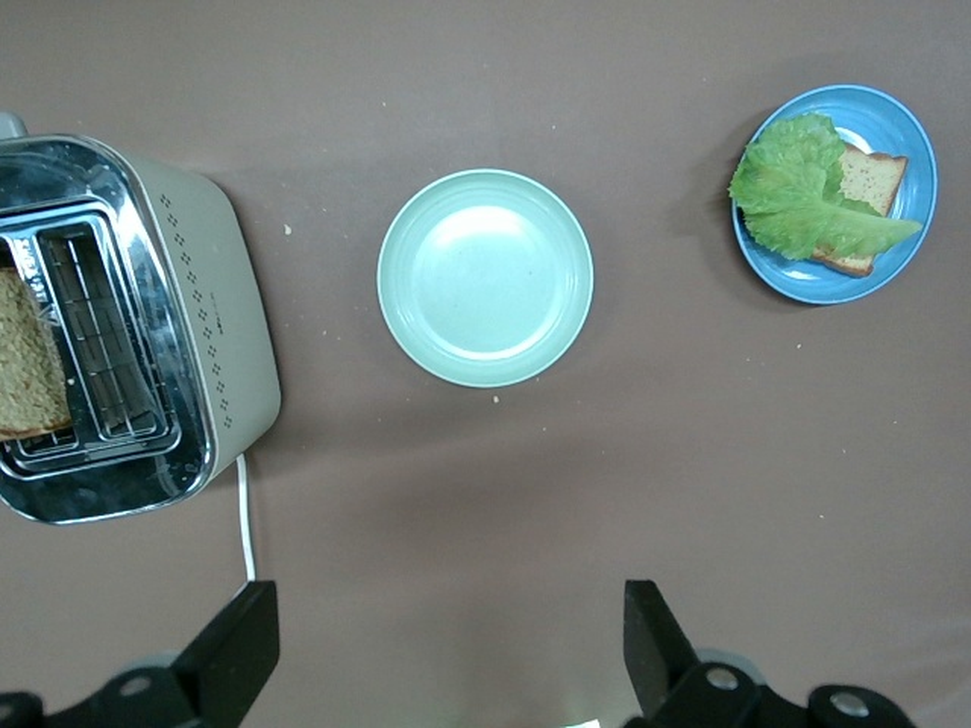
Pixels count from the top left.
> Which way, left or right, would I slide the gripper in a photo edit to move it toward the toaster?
Left.
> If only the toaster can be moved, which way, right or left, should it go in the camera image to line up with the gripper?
Right.
